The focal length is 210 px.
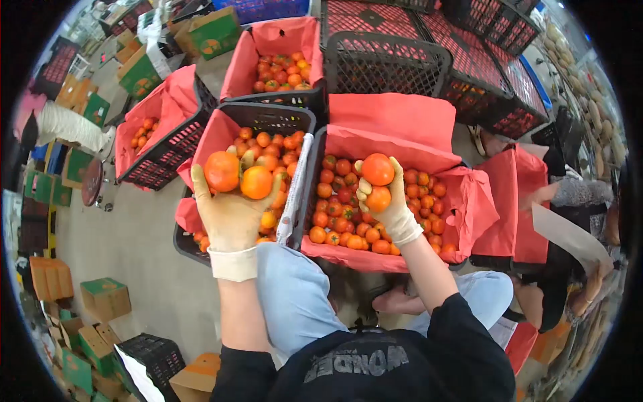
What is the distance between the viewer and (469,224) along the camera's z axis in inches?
19.04

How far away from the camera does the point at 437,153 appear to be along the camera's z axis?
1.739ft

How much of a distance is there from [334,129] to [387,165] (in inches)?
9.61

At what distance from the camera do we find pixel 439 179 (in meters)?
0.665

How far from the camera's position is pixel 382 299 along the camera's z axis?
0.651 metres

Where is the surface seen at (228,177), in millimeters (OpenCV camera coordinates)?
(-115, -38, 244)

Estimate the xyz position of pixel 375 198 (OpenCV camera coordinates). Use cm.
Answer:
(10.6, -1.6, 37.8)

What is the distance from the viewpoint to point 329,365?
25.2 cm

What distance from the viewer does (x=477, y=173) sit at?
48.9 cm

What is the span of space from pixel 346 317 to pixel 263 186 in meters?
0.654

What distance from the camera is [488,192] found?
501 mm

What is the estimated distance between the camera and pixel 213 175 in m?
0.239

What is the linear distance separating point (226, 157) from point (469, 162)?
37.40 inches

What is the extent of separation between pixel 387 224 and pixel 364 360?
0.851 ft

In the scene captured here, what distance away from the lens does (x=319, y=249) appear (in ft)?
1.604

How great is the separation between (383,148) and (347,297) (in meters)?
0.534

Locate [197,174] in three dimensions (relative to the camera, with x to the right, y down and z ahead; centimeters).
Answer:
(-15.8, -4.2, 23.5)

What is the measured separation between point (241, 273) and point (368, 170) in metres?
0.264
